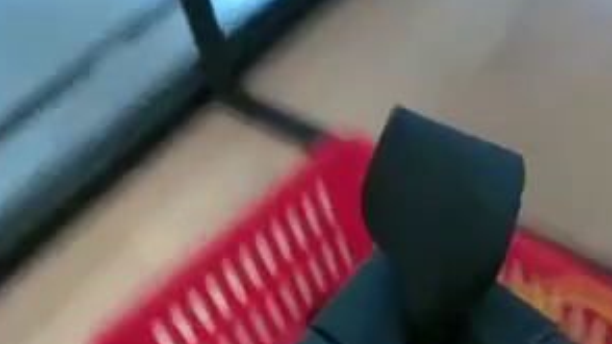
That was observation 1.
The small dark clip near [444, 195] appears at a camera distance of 3.4 inches.
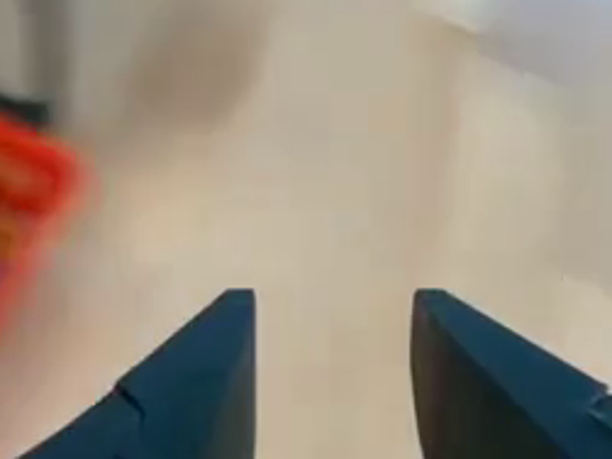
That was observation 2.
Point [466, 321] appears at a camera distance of 3.8 inches.
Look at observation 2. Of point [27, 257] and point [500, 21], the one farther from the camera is point [500, 21].
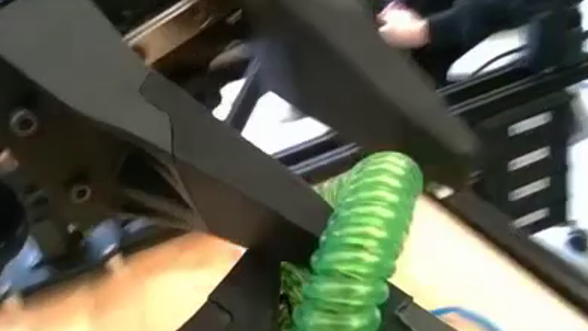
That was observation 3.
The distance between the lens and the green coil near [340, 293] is 2.5 inches.
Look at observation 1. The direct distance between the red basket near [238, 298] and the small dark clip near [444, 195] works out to 6.0 inches.
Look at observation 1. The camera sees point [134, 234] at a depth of 11.7 inches.
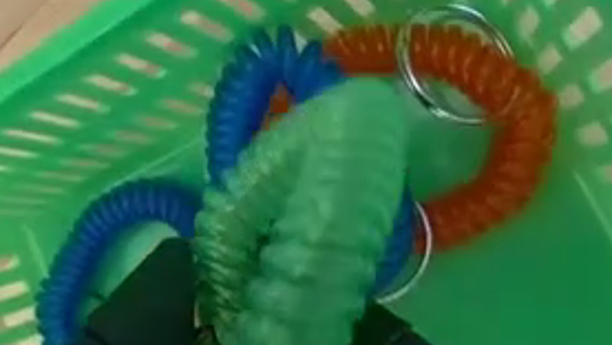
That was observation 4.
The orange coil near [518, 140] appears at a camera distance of 5.4 inches.
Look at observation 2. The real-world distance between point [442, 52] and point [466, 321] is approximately 11.2 inches.
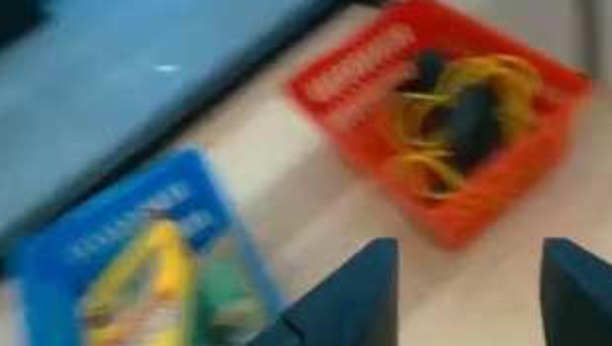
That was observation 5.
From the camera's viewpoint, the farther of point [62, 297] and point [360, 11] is point [360, 11].
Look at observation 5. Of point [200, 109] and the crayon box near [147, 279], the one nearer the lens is the crayon box near [147, 279].
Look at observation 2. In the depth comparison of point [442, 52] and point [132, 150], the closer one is point [132, 150].
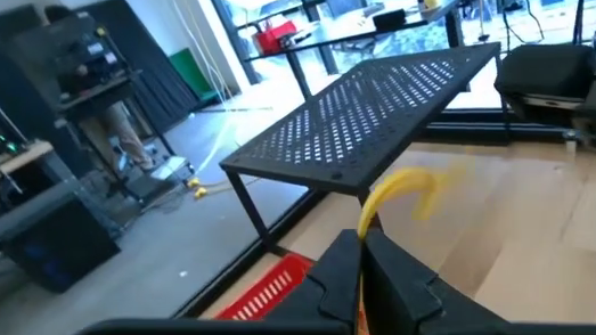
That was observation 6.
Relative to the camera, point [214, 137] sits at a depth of 160.8 inches.
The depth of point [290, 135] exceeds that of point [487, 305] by 5.3 inches.
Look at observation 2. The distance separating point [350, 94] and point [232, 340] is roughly 10.3 inches.
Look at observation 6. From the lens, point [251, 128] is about 152.9 inches away.
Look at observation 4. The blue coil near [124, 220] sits 6.3 inches from the camera.
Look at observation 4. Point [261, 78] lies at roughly 5.3 inches from the camera.
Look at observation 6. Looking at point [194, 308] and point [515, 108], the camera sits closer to point [515, 108].
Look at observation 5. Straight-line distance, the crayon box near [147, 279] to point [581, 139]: 10.0 inches.
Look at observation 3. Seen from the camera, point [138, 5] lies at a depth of 4.9 inches.
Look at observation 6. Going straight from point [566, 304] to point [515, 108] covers 8.2 inches.
